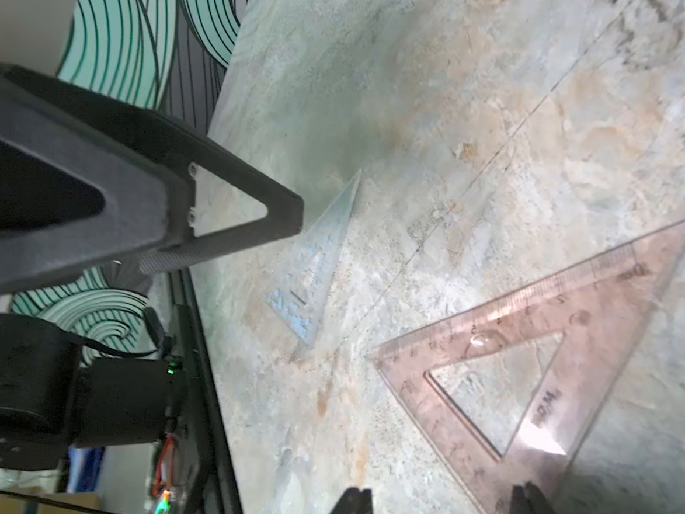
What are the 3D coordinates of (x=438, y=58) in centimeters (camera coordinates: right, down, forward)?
(3.9, -7.3, 15.6)

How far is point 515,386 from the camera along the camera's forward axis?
0.311 ft

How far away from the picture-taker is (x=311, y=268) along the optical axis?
22.0 centimetres

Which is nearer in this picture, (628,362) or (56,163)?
(628,362)

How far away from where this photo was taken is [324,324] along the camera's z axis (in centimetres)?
19.5

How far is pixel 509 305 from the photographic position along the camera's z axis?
10.2 cm

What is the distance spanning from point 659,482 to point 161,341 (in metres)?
0.425

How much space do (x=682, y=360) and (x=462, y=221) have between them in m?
0.074

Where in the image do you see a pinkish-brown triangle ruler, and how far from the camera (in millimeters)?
[590, 362], 79 millimeters

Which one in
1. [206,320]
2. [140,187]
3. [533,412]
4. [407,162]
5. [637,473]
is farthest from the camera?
[206,320]

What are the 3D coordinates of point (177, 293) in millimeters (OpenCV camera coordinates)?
(-181, 41, 505)

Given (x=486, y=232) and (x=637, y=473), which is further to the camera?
(x=486, y=232)

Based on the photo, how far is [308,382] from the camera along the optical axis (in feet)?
0.653

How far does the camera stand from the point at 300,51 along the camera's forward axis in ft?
1.034

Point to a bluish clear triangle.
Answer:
(312, 277)

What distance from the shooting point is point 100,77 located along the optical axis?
1.815 ft

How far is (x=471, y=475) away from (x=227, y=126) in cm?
45.3

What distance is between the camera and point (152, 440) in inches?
13.74
